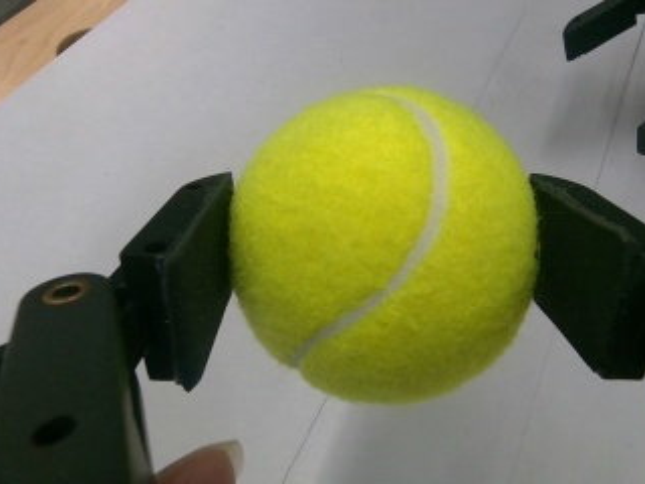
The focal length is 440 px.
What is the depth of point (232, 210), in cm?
10.2
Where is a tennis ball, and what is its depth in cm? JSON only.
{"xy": [383, 236], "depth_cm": 8.2}
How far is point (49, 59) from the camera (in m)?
0.362
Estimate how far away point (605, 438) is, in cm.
20.9
